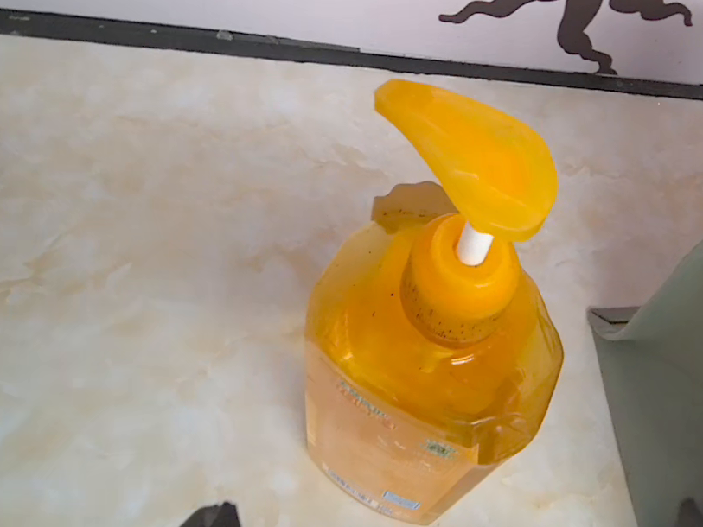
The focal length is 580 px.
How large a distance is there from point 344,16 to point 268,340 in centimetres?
28.5

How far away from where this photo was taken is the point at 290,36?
0.530 metres

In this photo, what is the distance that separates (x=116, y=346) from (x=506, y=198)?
314mm

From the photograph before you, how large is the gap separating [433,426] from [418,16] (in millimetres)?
414

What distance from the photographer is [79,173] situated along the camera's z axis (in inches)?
17.19

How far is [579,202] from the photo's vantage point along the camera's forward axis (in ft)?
1.493

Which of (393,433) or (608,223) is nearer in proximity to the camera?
(393,433)

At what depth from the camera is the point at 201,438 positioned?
0.364m

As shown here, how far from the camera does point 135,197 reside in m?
0.431

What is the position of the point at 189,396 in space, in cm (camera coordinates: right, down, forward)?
(-9.2, 7.2, 37.4)

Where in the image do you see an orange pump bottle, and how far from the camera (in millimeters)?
[429,361], 187 millimeters

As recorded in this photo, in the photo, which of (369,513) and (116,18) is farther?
(116,18)

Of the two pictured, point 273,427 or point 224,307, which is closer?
point 273,427

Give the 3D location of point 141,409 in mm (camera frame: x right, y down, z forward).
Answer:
(-117, 77, 370)

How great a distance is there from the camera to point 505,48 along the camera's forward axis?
53.0 cm

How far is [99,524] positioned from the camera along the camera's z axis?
34.4 centimetres

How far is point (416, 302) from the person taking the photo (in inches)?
6.91

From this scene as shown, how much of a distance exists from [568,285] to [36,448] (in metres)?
0.345
